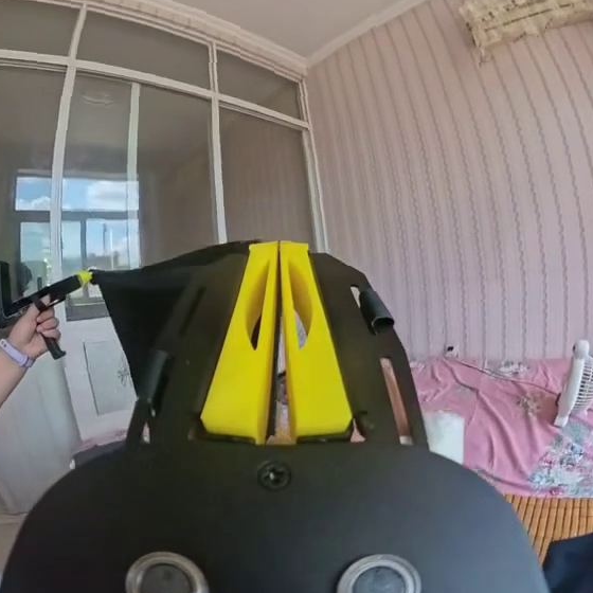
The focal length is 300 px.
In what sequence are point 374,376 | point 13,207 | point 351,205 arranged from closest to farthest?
1. point 374,376
2. point 13,207
3. point 351,205

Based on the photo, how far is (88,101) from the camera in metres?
1.03

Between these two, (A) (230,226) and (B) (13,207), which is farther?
(A) (230,226)

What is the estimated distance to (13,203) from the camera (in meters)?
0.90

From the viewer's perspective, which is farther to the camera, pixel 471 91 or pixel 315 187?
pixel 315 187

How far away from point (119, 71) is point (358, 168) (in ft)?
5.39

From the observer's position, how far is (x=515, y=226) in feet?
4.51

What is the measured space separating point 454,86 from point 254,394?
6.717 feet

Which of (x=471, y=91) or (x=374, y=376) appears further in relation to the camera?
(x=471, y=91)

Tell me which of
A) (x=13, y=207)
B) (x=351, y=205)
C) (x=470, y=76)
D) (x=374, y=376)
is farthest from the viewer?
(x=351, y=205)

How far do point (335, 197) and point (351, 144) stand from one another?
1.330 feet

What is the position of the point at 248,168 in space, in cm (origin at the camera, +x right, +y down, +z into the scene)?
(-31.2, -82.3, 178.7)

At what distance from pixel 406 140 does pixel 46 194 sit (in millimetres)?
2054

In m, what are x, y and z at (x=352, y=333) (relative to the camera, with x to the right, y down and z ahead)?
(0.015, 0.010, 0.081)

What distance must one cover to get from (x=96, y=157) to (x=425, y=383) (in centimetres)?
202.2

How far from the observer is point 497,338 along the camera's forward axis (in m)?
1.55

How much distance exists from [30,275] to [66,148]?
621 mm

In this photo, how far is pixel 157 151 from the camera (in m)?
1.36

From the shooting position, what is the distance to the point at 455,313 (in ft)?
5.58

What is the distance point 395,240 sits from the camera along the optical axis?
1.87 m

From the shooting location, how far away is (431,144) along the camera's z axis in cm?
156.3

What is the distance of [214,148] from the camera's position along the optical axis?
5.195 feet

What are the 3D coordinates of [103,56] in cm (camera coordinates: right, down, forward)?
(-103.1, -123.0, 101.5)
